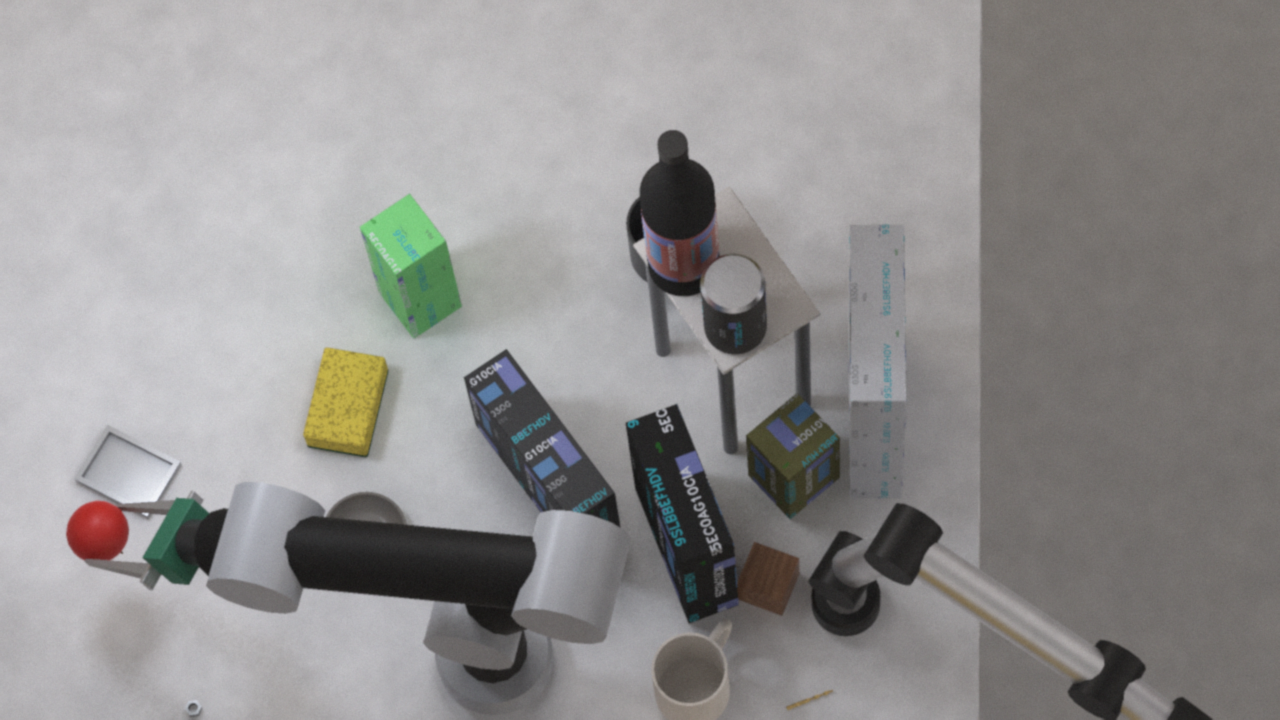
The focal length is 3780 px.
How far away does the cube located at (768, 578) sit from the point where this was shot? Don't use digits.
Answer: four hundred nine centimetres
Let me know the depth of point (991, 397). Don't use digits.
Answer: five hundred five centimetres
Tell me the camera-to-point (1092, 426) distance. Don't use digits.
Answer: five hundred three centimetres
